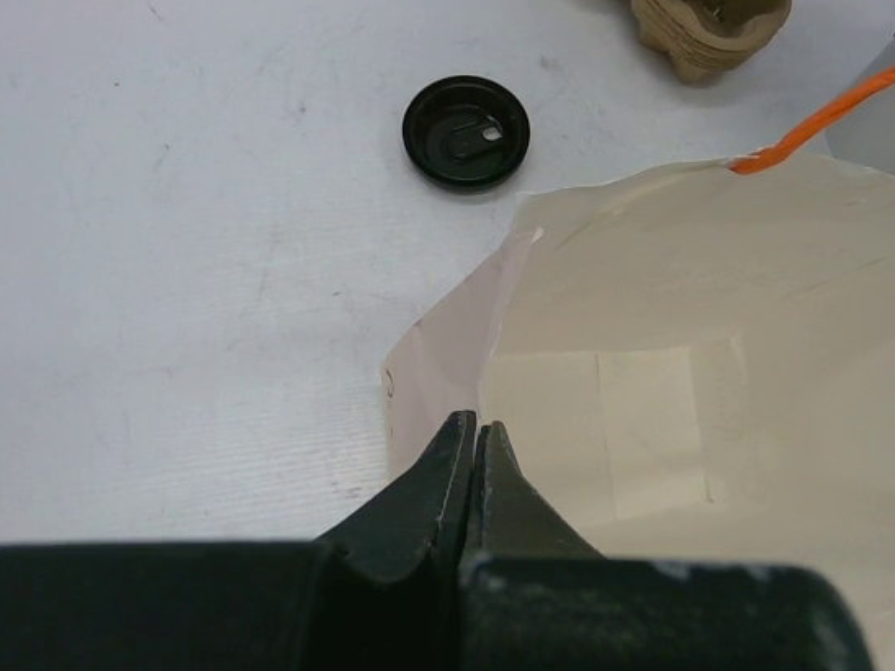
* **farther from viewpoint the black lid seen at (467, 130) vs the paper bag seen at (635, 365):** black lid
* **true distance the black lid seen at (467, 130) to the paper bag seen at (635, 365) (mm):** 215
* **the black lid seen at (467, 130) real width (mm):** 89
